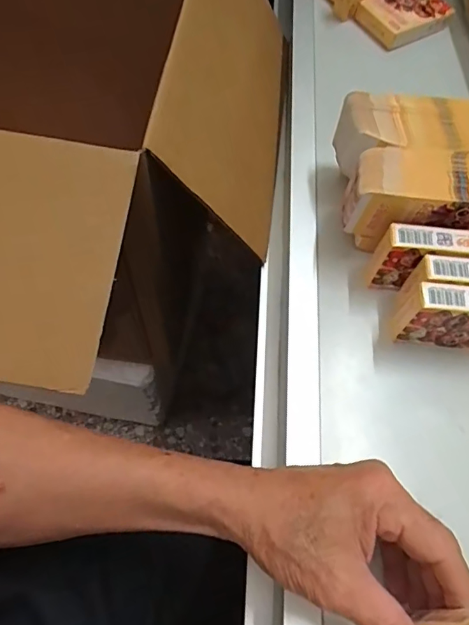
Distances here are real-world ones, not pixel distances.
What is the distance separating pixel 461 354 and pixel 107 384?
1.797 feet

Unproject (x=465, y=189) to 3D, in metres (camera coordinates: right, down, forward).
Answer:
(0.170, -0.091, 0.360)

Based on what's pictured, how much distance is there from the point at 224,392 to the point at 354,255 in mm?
651

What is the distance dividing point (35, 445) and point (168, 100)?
27.9 cm

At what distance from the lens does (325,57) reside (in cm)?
56.2

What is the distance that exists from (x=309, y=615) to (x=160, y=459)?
0.134 m

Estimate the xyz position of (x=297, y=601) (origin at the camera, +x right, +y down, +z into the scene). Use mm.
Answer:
(39, 178, 313)

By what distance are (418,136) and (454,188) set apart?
5.3 cm

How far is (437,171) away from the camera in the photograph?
36.3 cm

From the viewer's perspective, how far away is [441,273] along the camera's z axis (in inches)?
13.82

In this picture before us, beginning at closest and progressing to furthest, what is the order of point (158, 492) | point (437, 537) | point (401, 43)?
1. point (437, 537)
2. point (158, 492)
3. point (401, 43)

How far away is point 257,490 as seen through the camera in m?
0.294

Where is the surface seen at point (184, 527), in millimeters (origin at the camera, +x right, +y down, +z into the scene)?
(-30, 128, 301)

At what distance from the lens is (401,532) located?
26.6 cm

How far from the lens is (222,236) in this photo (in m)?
1.211

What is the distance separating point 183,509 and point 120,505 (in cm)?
3.8

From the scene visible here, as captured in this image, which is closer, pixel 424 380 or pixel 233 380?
pixel 424 380

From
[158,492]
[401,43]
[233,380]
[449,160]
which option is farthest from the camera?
[233,380]

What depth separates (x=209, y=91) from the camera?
44.9cm

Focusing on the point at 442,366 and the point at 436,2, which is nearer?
the point at 442,366

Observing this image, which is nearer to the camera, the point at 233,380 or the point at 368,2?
the point at 368,2

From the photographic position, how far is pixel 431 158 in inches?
14.51

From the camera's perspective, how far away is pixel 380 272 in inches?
15.46
